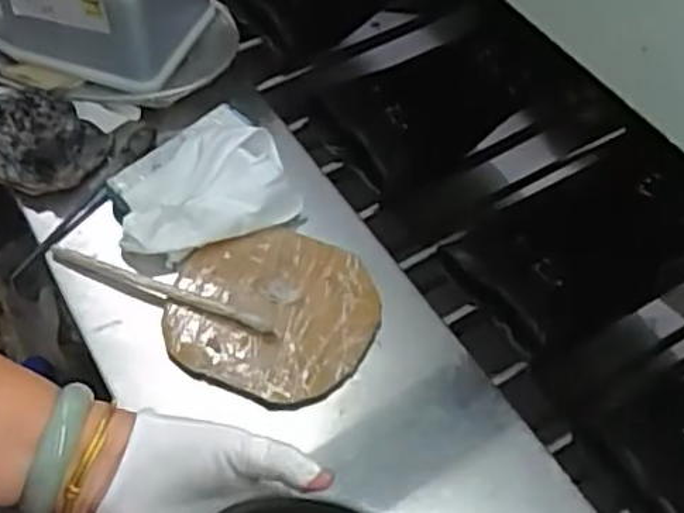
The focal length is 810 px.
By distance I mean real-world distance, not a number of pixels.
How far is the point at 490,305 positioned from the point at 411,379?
0.107 m

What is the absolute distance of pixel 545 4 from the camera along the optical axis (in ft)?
1.647

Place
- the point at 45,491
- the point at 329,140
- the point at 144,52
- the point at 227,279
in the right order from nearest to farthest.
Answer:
the point at 45,491 < the point at 227,279 < the point at 144,52 < the point at 329,140

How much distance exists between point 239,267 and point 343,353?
0.113m

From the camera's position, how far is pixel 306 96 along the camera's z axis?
2.585 ft

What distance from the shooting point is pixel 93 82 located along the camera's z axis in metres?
0.743

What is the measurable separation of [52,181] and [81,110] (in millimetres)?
75

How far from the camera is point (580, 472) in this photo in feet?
1.962

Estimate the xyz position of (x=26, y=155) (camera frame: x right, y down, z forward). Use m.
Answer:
(-0.268, -0.086, 0.678)

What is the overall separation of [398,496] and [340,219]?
0.235 meters

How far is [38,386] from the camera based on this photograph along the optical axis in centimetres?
41.6

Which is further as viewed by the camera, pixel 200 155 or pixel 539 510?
pixel 200 155

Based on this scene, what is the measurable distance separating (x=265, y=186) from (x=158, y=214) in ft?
0.290

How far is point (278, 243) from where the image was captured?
2.146 ft

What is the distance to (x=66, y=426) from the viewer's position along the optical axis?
0.416 metres

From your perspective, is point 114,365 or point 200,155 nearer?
point 114,365

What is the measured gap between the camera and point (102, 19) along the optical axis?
684 mm

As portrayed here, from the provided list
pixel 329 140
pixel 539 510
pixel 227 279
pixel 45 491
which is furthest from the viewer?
pixel 329 140

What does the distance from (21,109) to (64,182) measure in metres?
0.069

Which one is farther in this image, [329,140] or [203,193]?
[329,140]

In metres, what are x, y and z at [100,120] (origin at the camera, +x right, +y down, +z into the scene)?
(-0.217, -0.122, 0.721)

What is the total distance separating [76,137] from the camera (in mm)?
681

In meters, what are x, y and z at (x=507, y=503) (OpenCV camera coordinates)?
(0.110, 0.165, 0.547)
